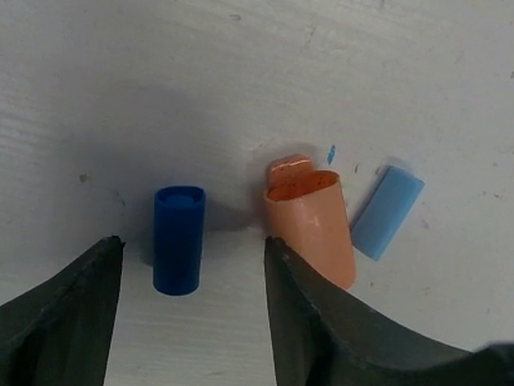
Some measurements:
Input: Along whichever side is longest, how long is the blue cap at (179, 204)? (Unit: mm) No need to be exact. Spell it out.
Output: Thirty-four millimetres.
Input: The blue cap at (179, 204) from the orange cap at (305, 203), distance? (Unit: mm) No need to be exact. Spell it out.
Output: Thirty-six millimetres.
Input: What width must the gripper clear to close on the blue cap at (179, 204)? (Unit: mm) No need to be exact. Spell it out.
Output: Fourteen millimetres.
Input: Camera distance of the orange cap at (305, 203)? (Unit: mm) No need to be exact. Spell it out.
Output: One hundred forty-two millimetres.
Input: How far into the scene is the blue cap at (179, 204), counting from the camera? (Unit: mm) No need to be exact. Spell it out.
Output: One hundred forty-two millimetres.
